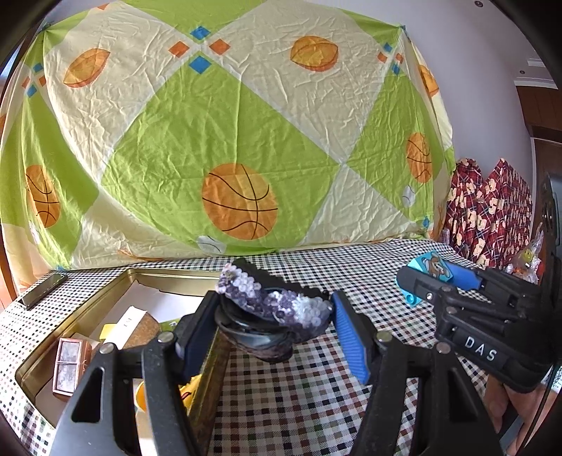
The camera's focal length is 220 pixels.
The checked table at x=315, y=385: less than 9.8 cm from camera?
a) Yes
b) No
b
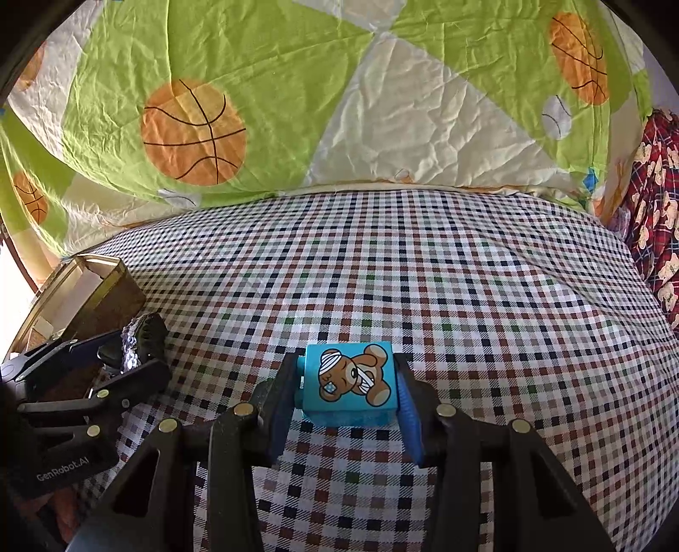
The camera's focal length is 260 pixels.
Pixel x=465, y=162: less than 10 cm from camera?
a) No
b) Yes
a
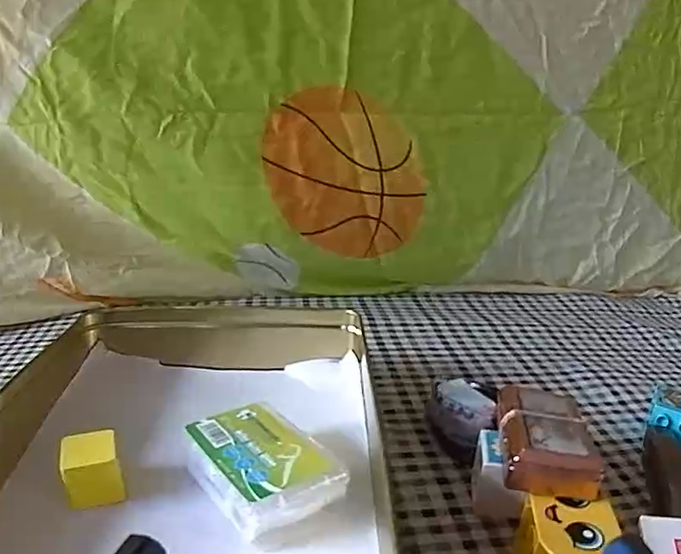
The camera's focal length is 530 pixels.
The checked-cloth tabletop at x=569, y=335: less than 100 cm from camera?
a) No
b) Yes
b
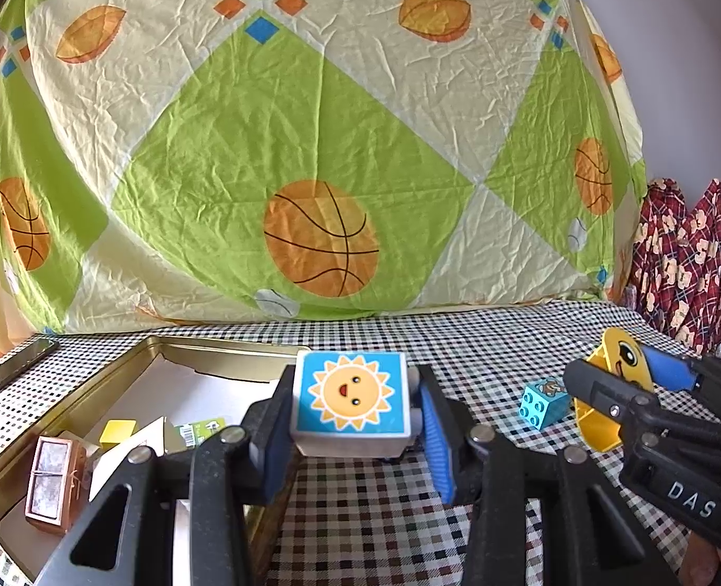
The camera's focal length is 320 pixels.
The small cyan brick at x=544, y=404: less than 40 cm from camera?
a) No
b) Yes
b
